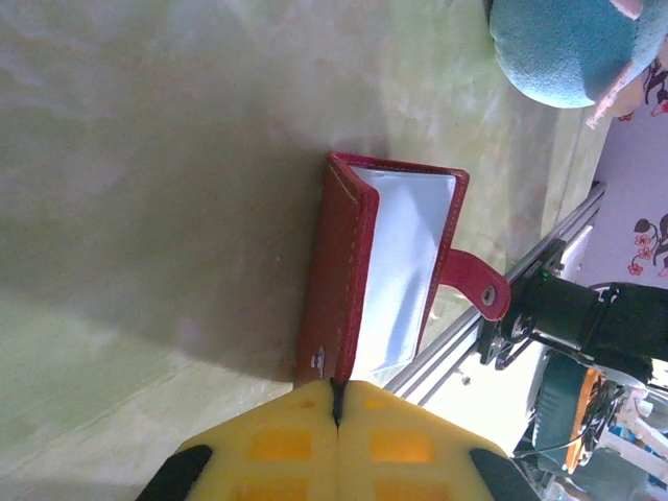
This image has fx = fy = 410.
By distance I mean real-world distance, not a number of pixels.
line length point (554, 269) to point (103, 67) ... 517 mm.
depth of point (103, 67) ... 89 mm.
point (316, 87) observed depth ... 136 mm.
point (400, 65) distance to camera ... 164 mm.
